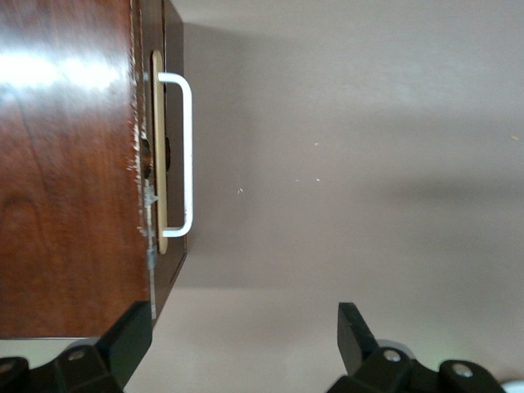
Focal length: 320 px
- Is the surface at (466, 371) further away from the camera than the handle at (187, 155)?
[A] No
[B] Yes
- A
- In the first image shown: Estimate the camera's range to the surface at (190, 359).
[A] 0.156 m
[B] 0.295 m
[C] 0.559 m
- C
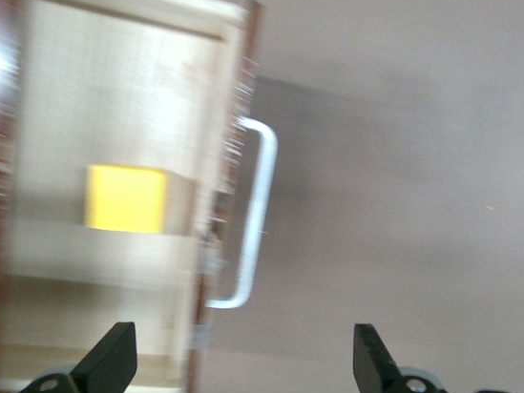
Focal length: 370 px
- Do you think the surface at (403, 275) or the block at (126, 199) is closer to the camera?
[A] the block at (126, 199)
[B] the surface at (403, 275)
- A
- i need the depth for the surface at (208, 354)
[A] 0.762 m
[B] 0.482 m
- B
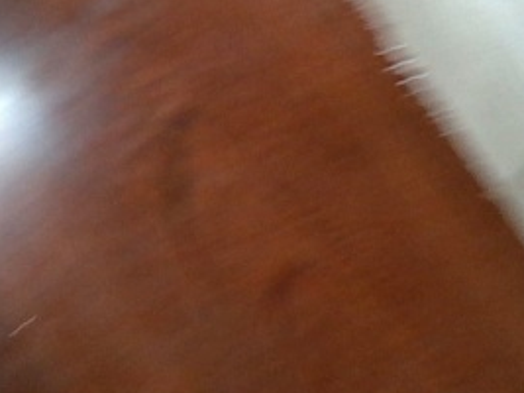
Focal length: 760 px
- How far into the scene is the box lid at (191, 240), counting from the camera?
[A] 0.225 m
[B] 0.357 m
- B
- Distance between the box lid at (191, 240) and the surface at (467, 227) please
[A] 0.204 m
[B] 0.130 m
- B
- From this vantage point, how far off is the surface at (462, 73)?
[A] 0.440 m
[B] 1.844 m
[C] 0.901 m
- A
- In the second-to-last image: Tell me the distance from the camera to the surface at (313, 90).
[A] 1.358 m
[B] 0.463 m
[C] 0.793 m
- B
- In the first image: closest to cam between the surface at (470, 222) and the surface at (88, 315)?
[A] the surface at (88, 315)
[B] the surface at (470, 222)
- A
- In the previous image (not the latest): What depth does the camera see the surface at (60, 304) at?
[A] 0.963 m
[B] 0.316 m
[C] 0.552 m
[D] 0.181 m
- B
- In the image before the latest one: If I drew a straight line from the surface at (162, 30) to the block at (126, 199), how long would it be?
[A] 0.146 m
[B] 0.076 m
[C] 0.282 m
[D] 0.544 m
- A
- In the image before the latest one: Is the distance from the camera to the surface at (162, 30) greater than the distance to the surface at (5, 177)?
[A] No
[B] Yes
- B
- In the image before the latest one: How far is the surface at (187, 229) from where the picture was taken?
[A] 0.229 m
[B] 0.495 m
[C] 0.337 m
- C
